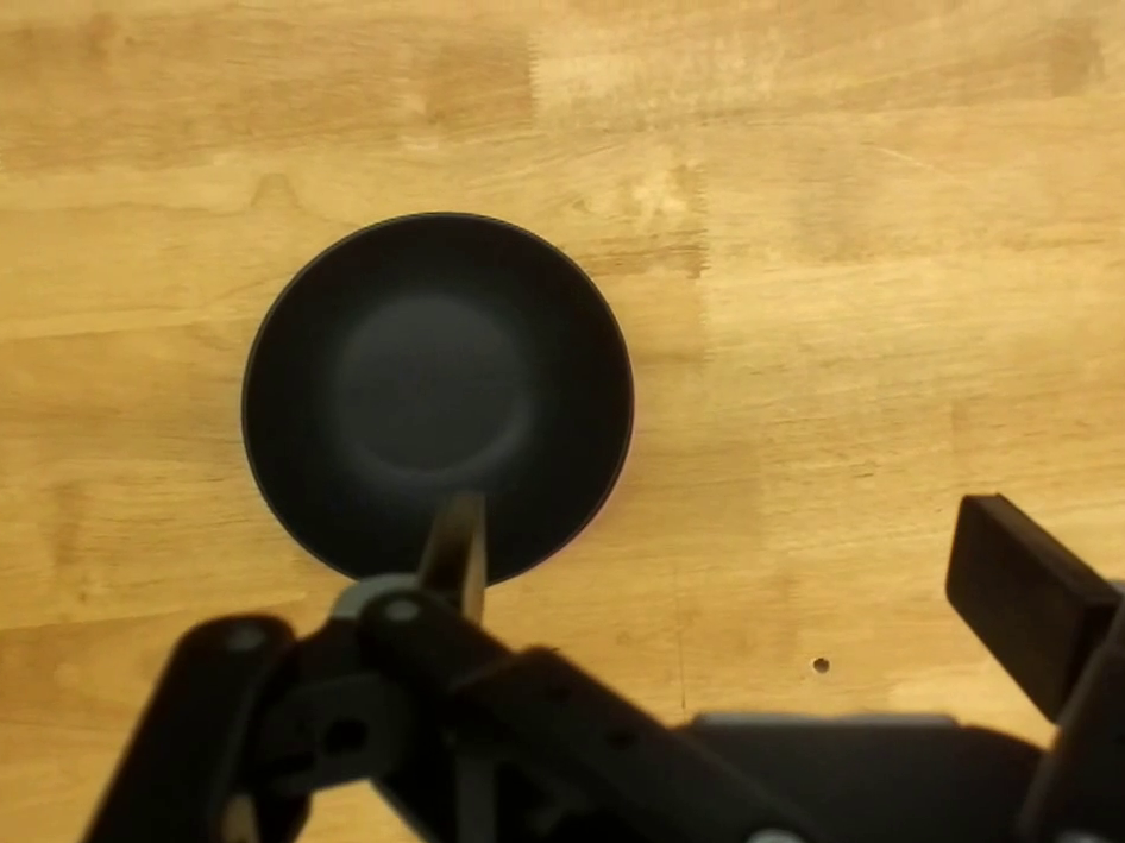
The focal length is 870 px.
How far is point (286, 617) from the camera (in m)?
0.475
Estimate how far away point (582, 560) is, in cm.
47.5
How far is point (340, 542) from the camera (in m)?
0.434
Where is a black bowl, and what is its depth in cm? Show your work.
Position in the image: (438, 387)
Opposite edges: (241, 392), (634, 402)
Apparent size = sqrt((634 - 241)**2 + (402 - 392)**2) = 393 px
Real size ~ 18.8 cm
Depth = focal length * real size / apparent size = 870 * 18.8 / 393 = 41.6 cm
